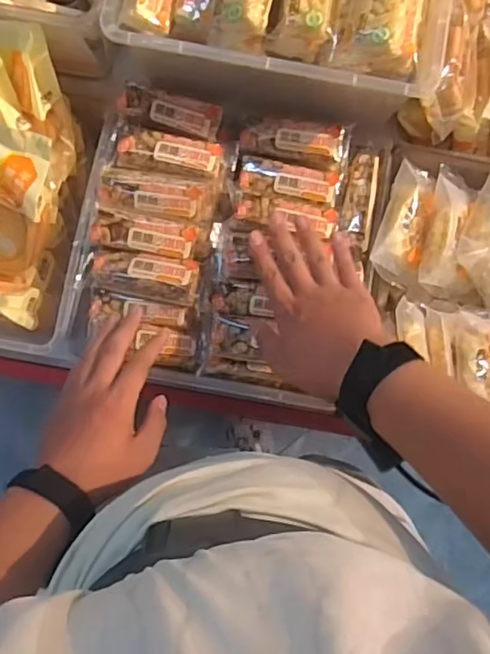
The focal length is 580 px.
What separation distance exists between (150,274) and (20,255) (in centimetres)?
14.3

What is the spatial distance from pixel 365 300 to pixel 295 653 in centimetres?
31.6

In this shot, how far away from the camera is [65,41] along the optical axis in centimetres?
53.7

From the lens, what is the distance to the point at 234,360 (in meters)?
0.593

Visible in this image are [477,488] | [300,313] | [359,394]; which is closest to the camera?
[477,488]

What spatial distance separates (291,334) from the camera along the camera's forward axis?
1.606ft

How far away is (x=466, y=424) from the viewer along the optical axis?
0.371 meters

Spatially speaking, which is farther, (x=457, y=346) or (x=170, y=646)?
(x=457, y=346)

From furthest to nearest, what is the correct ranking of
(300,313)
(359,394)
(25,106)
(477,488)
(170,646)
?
(25,106), (300,313), (359,394), (477,488), (170,646)

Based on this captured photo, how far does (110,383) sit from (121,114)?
290mm

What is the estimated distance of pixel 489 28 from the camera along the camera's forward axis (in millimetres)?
576

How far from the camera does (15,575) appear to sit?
405 mm

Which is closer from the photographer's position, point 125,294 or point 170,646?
point 170,646

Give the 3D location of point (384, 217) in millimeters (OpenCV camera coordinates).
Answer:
(144, -113, 588)

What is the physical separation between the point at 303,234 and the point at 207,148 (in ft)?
0.453

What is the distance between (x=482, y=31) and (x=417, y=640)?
0.573 meters

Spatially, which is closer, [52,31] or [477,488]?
[477,488]

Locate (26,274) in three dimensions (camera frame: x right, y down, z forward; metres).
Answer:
(-0.241, -0.058, 0.638)

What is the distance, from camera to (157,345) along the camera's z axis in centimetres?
52.2

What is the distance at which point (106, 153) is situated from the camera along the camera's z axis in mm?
604

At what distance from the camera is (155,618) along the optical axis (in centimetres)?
26.3

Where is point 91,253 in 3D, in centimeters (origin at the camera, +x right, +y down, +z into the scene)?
(-15.7, -7.6, 59.2)

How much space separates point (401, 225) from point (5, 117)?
40.2 cm
